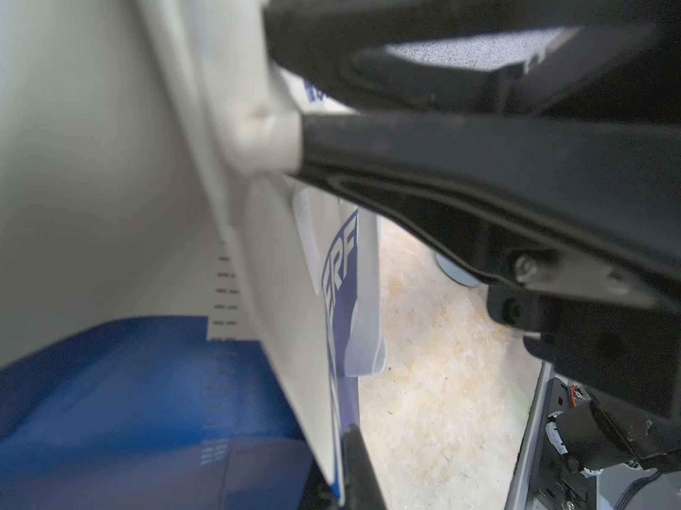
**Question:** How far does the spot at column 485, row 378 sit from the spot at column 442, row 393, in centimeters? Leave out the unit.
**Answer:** 9.0

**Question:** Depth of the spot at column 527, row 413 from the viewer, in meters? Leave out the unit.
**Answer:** 0.389

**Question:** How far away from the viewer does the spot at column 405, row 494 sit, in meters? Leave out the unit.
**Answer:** 0.259

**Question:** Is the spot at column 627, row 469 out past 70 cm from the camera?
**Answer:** No.

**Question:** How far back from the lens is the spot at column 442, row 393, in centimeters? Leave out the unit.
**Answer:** 35.6

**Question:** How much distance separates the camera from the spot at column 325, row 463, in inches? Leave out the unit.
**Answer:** 2.9

